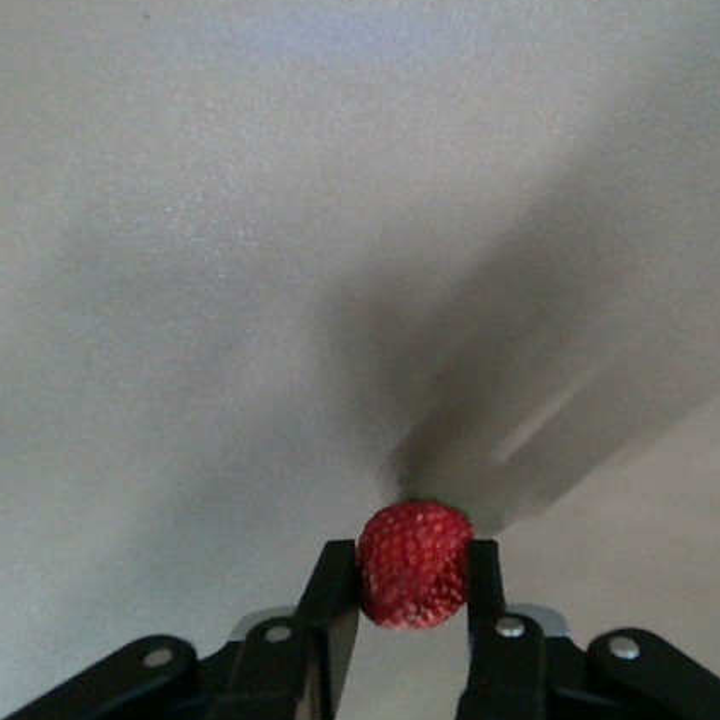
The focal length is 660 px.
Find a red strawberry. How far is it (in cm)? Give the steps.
Location: (417, 546)
Edge pixels: (414, 500), (414, 628)
Apparent size = 628 − 500 = 128 px
Actual size ≈ 2.9 cm
Distance = focal length × actual size ÷ apparent size = 660 × 2.9 ÷ 128 = 15.0 cm
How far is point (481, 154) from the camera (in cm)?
14.4
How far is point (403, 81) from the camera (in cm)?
13.8
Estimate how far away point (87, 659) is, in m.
0.204
